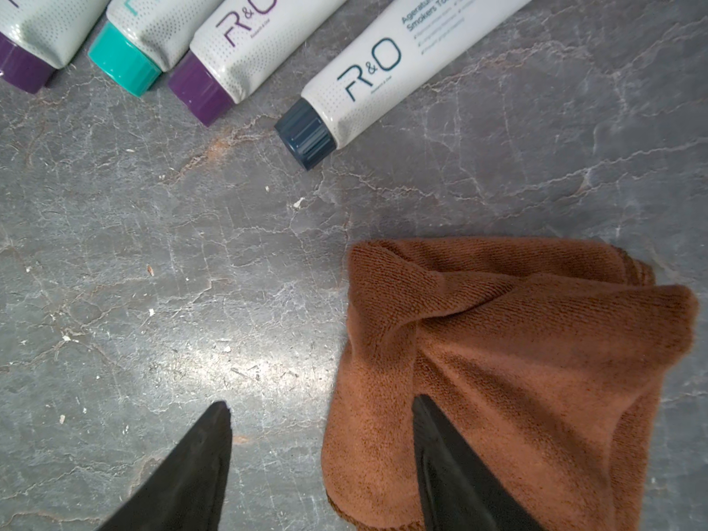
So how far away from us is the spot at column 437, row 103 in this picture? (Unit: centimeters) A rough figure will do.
Close to 16 centimeters.
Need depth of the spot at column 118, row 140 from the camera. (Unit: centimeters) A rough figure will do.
Approximately 16 centimeters.
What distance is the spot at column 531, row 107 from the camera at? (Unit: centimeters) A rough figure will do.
Close to 16 centimeters.
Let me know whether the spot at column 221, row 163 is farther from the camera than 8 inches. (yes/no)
No
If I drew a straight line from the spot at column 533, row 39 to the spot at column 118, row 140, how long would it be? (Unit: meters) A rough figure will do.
Just about 0.23 meters.
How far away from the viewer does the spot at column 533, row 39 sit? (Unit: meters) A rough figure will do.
That's 0.16 meters.
